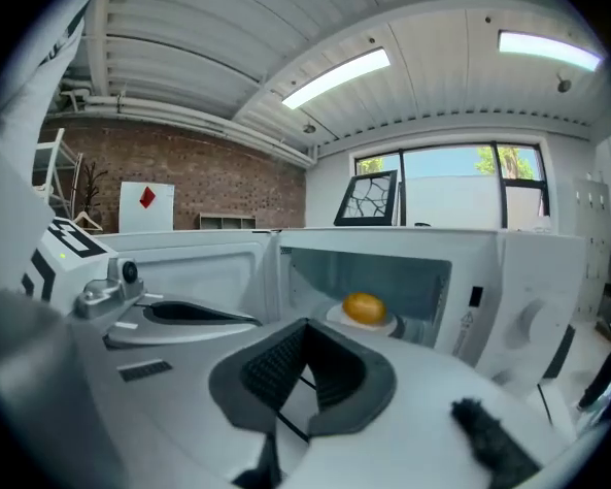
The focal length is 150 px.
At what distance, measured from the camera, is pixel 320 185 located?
317.0cm

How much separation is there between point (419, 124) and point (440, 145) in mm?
532

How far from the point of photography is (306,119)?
83.05 inches

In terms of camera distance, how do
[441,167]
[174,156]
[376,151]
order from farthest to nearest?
[376,151] > [441,167] > [174,156]

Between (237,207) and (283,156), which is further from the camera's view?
(283,156)

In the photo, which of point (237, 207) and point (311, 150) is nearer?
point (237, 207)

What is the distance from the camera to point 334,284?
0.480 meters

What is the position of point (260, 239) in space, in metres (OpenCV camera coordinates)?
(-0.084, -0.008, 0.283)

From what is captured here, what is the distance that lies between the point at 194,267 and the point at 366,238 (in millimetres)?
256

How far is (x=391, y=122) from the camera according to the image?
200.7 centimetres

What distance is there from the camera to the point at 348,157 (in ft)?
9.009

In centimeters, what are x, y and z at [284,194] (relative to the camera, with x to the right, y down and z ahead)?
(-41.2, -99.0, 298.4)

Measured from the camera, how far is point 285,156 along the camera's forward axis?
2701 mm

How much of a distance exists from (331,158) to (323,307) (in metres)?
3.275

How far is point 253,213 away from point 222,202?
55.7 centimetres

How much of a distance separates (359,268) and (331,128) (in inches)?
114.52

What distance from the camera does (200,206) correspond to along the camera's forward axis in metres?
1.876

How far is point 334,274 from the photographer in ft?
1.569

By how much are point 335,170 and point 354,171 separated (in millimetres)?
398

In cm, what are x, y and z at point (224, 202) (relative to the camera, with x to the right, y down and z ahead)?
(-121.3, -61.3, 212.7)

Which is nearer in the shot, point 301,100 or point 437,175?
point 301,100

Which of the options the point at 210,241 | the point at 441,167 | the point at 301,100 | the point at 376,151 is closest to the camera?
the point at 210,241

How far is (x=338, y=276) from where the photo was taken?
48.5 centimetres
